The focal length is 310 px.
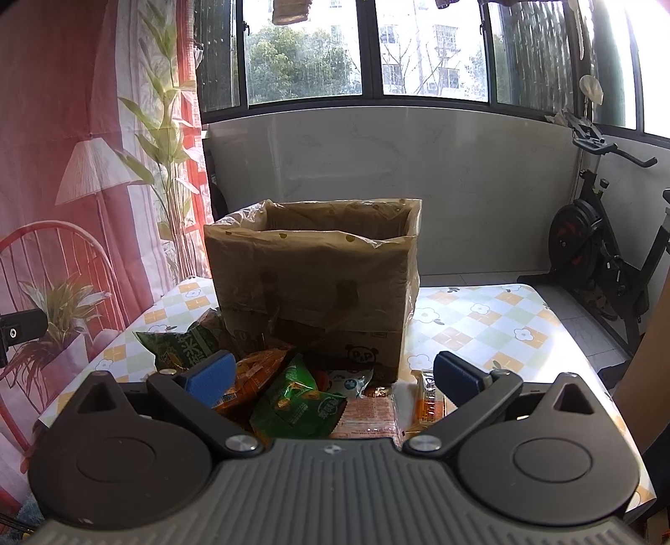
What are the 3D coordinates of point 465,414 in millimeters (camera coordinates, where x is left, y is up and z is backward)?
(-32, -33, -65)

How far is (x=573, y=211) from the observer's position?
1.312 meters

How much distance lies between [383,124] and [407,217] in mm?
1227

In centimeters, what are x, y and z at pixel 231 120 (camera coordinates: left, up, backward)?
(55.0, 84.9, -148.8)

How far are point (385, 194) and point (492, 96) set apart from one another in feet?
3.091

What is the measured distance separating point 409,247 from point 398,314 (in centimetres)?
8.8

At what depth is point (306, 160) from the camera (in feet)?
5.189

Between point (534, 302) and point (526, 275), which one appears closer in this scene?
point (534, 302)

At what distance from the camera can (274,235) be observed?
15.32 inches

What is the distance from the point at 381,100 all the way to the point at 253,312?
1530 millimetres

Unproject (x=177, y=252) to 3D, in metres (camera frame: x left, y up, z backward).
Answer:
(0.458, 0.073, -0.846)

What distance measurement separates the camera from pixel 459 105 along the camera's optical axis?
1.499 meters

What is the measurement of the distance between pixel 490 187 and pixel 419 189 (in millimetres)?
441

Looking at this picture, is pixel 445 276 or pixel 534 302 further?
pixel 445 276

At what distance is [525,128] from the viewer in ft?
4.668

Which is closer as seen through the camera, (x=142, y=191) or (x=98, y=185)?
(x=98, y=185)

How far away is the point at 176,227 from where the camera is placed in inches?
32.64

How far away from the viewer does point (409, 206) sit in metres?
0.504

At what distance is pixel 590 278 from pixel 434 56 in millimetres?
1515

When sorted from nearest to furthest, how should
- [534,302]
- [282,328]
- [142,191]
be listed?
[282,328] < [534,302] < [142,191]

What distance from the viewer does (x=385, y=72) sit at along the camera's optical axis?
1.478 meters

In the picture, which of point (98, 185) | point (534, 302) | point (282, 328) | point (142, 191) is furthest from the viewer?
point (142, 191)

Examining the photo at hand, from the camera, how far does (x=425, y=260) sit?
181.9cm
